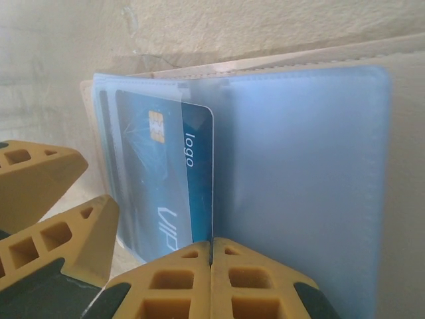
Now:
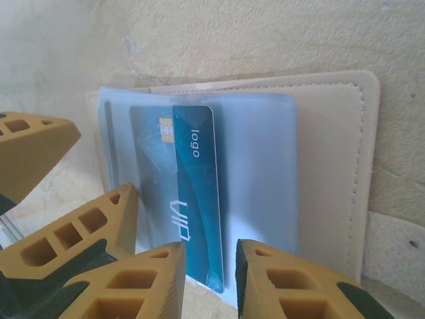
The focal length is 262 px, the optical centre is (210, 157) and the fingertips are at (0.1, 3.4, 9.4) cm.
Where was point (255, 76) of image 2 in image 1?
[297, 48]
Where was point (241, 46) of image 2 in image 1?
[277, 7]
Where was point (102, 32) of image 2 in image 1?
[98, 6]
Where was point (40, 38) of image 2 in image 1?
[34, 19]
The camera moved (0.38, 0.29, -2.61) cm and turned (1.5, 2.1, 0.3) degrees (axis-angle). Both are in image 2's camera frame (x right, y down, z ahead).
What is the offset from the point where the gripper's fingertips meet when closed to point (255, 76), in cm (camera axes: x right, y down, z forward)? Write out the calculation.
Same point in image 1: (297, 48)
Lens distortion: small
Without the rotation = (297, 48) rotated by (-1.5, -2.1, -0.3) degrees = (285, 57)
Shift in x = 285 - 255 = 30 px
Pixels from centre = 285 - 210 = 75 px
Depth = (focal length * move right - pixels from centre * move ahead) / shift = (262 * 0.38 - 75 * (-2.61)) / 30 = (99.56 - (-195.75)) / 30 = 295.31 / 30 = 9.8 cm
Right of the camera = (x - centre x) * depth / focal length = (255 - 210) * 9.8 / 262 = 1.7 cm
Down from the camera = (y - centre y) * depth / focal length = (76 - 157) * 9.8 / 262 = -3.0 cm
Offset = (right, down, depth) - fingertips = (1.7, -3.0, 9.8) - (0.1, 3.4, 9.4) = (1.6, -6.4, 0.4) cm
If I closed now, would that point be between the fingertips? no
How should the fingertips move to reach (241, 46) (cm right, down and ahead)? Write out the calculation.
Same point in image 1: (277, 7)
Lens distortion: small
Without the rotation = (277, 7) rotated by (-1.5, -2.1, -0.3) degrees = (265, 17)
Shift in y = 17 - 46 = -29 px
Pixels from centre = 17 - 157 = -140 px
Depth = (focal length * move down - pixels from centre * move ahead) / shift = (262 * 0.29 - (-140) * (-2.61)) / (-29) = (75.98 - 365.4) / (-29) = -289.42 / (-29) = 10.0 cm
Right of the camera = (x - centre x) * depth / focal length = (241 - 210) * 10.0 / 262 = 1.2 cm
Down from the camera = (y - centre y) * depth / focal length = (46 - 157) * 10.0 / 262 = -4.2 cm
Offset = (right, down, depth) - fingertips = (1.2, -4.2, 10.0) - (0.1, 3.4, 9.4) = (1.1, -7.6, 0.6) cm
If I closed now, would that point be between the fingertips? no
